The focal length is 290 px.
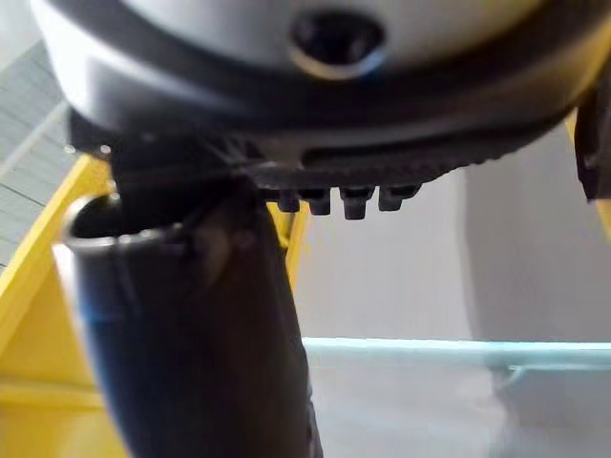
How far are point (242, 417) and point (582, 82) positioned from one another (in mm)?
96

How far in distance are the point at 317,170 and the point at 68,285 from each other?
0.048m

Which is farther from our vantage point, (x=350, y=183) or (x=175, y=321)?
(x=350, y=183)

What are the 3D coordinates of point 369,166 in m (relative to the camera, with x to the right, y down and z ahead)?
(0.013, -0.014, 0.062)

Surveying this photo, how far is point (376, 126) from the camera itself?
0.054m

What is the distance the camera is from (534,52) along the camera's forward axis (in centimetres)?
5.0

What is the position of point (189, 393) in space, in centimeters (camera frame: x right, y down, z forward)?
(-2.3, 3.0, 5.4)

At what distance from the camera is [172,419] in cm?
5.5

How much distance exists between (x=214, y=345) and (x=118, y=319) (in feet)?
0.054

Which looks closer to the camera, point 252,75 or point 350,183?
point 252,75

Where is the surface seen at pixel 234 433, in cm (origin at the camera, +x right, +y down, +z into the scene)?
(-1.7, 4.3, 6.1)

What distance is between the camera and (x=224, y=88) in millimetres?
49

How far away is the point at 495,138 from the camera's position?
0.187 feet

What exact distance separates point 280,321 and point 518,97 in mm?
66

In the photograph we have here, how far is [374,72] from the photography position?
5.0 centimetres

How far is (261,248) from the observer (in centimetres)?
6.0

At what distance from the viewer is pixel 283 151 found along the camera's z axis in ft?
0.183

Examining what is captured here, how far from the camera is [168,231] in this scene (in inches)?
1.85

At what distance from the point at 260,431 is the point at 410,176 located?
0.227ft

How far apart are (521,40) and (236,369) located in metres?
0.080
